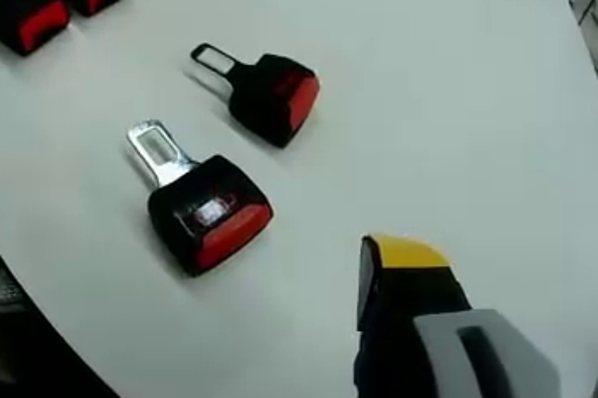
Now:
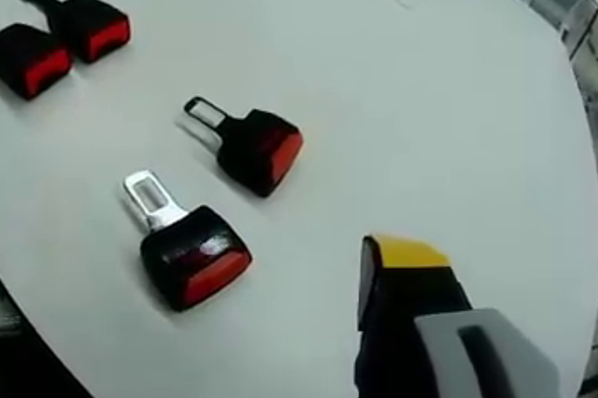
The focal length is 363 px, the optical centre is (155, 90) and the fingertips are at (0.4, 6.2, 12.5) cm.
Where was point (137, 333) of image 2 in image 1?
[147, 303]
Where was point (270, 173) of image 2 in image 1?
[288, 119]
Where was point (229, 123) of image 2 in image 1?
[240, 70]
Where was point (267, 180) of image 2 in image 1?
[285, 127]
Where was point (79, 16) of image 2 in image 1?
out of view
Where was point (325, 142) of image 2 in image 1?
[341, 91]
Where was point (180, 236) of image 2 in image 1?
[192, 189]
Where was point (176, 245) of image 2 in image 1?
[188, 200]
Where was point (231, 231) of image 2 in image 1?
[249, 182]
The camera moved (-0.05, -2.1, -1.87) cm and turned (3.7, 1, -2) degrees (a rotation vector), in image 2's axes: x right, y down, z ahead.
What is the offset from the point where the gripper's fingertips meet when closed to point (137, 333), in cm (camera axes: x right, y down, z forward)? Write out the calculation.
In image 1: (147, 303)
Lens distortion: too large to triangulate
Depth by eye ≈ 17.1 cm
Right of the camera ≈ -1.0 cm
Down from the camera ≈ 13.7 cm
Offset = (right, down, depth) − fingertips = (-1.0, 13.7, 17.1) − (0.4, 6.2, 12.5) = (-1.4, 7.5, 4.6) cm
Would closing now pinch that exact spot? no
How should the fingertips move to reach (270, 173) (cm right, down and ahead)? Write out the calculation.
In image 1: (288, 119)
Lens distortion: too large to triangulate
Depth by eye ≈ 23.1 cm
Right of the camera ≈ 7.7 cm
Down from the camera ≈ 5.6 cm
Offset = (right, down, depth) − fingertips = (7.7, 5.6, 23.1) − (0.4, 6.2, 12.5) = (7.3, -0.6, 10.6) cm
Would closing now pinch that exact spot? no
